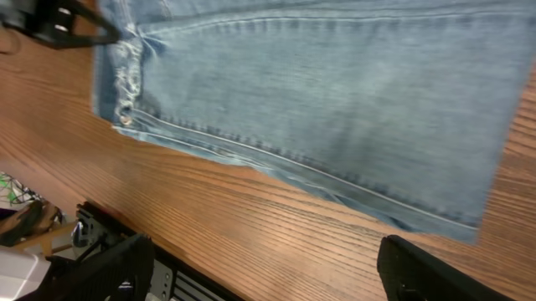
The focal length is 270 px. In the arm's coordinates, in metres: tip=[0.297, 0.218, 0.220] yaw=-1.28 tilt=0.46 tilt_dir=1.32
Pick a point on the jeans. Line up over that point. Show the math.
Jeans: pixel (345, 94)
Where the gripper would land: (348, 144)
Gap right in the image ≈ -0.007 m
Gap up in the image ≈ 0.053 m
Image right, in the arm's axes = (cos(yaw), sin(yaw)) = (cos(-1.28), sin(-1.28)) = (0.287, -0.958)
Image up, in the arm's axes = (-sin(yaw), cos(yaw)) = (0.958, 0.287)
Move = gap right × image right + gap up × image up = -0.007 × (0.287, -0.958) + 0.053 × (0.958, 0.287) = (0.049, 0.022) m
Target = tip + move = (0.297, 0.218) + (0.049, 0.022) = (0.346, 0.240) m
Length of the move = √(0.049² + 0.022²) = 0.054 m
Lined up before the move (within 0.02 m)? 0.054 ≥ 0.02, so no
